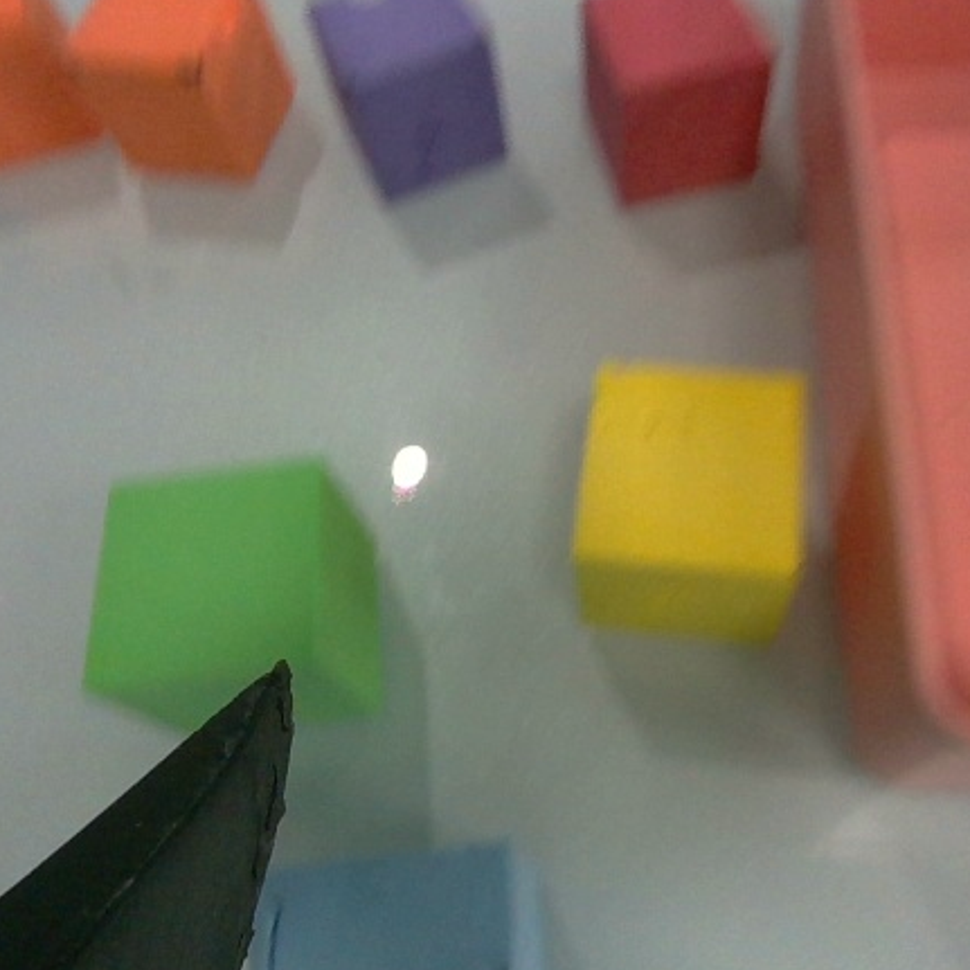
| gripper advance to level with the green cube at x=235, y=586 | 117 millimeters |
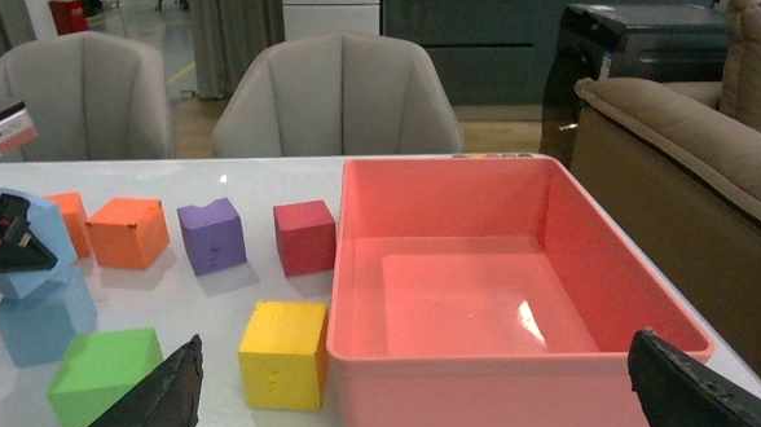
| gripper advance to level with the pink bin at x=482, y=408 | 163 millimeters |
